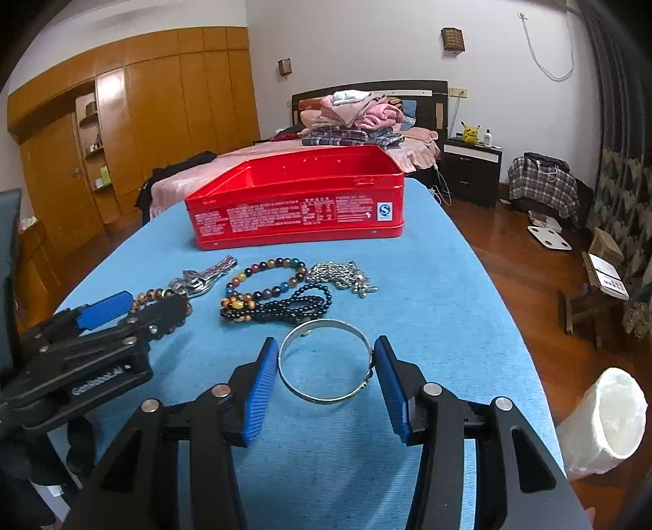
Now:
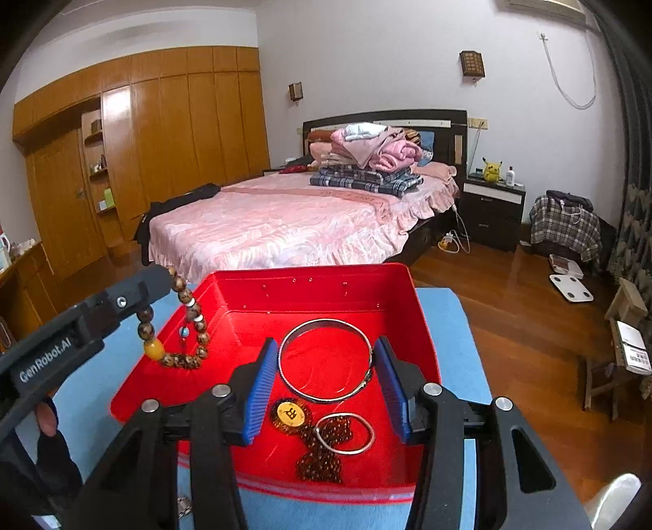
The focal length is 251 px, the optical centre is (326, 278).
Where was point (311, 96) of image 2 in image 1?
[299, 69]
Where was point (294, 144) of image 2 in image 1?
[283, 116]
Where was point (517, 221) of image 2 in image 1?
[495, 179]
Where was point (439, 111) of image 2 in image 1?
[421, 82]
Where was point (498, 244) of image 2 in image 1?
[478, 200]
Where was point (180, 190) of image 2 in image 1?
[174, 163]
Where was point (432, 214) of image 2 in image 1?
[414, 169]
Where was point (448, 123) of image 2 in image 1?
[430, 92]
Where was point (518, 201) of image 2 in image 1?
[496, 160]
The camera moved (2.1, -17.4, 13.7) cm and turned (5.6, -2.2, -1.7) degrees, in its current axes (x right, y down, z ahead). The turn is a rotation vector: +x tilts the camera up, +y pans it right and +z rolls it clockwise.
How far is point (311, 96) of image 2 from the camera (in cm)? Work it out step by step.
In image 1: (299, 69)
Lens distortion: too large to triangulate
Depth: about 243.8 cm
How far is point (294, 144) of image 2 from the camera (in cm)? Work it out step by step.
In image 1: (283, 116)
Lens distortion: too large to triangulate
Depth: about 299.6 cm
